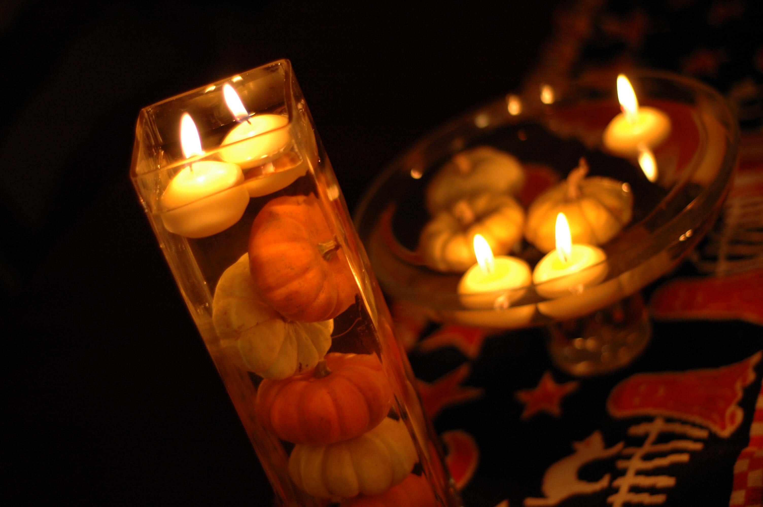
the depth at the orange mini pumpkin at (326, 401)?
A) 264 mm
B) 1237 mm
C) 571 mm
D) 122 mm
C
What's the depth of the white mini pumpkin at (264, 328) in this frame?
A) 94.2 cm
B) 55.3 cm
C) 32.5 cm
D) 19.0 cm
B
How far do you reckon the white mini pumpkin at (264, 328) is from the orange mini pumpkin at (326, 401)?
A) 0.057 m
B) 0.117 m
A
